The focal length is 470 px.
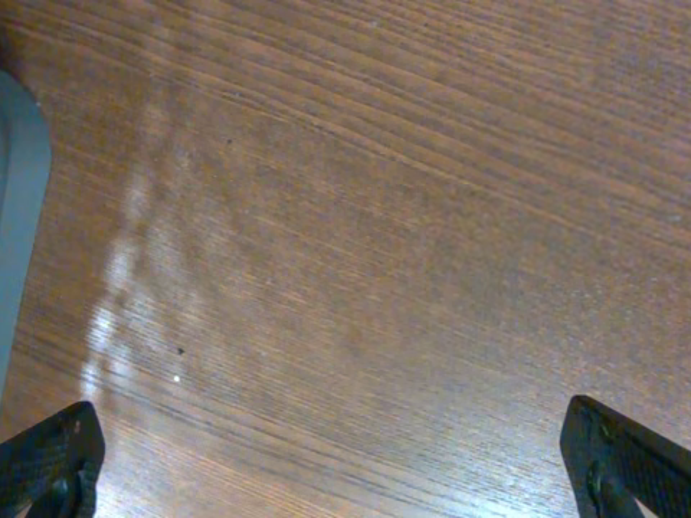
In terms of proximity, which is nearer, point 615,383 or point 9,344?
point 615,383

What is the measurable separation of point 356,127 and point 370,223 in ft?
0.137

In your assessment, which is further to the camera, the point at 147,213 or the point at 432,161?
the point at 147,213

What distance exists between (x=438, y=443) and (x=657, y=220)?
13.6 centimetres

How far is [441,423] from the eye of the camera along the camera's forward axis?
221 millimetres

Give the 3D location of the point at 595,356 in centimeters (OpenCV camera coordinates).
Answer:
(10.8, 4.2, 20.3)

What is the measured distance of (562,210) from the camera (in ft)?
0.635

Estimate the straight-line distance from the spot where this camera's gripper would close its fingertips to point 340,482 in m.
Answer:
0.162

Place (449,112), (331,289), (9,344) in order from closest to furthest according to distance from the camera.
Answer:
(449,112) < (331,289) < (9,344)

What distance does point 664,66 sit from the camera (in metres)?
0.178

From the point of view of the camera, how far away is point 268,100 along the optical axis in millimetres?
204

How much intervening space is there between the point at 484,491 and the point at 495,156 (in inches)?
6.18

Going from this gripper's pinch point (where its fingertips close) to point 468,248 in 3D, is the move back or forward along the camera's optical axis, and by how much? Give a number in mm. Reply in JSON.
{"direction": "forward", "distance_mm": 107}

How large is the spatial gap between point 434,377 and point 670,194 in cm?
12.3

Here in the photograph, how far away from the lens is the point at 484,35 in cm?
18.5

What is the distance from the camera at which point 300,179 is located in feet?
0.683

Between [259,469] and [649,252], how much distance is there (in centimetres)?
20.9

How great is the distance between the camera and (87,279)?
0.236 metres

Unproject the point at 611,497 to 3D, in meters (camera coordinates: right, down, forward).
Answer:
(0.045, 0.040, 0.079)

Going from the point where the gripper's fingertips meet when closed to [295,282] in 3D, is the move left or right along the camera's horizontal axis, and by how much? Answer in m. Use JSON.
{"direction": "left", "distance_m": 0.020}

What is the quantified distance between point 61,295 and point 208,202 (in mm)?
99

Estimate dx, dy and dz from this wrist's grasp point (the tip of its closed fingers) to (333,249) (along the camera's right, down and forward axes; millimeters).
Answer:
(-3, -38, 117)

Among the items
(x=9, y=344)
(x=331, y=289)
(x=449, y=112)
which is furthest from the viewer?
(x=9, y=344)

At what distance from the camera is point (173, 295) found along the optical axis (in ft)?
0.755

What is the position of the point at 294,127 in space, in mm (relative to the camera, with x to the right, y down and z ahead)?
(-22, -58, 204)

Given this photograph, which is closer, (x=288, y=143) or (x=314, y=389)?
(x=288, y=143)

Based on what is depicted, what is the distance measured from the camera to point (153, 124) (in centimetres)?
21.4
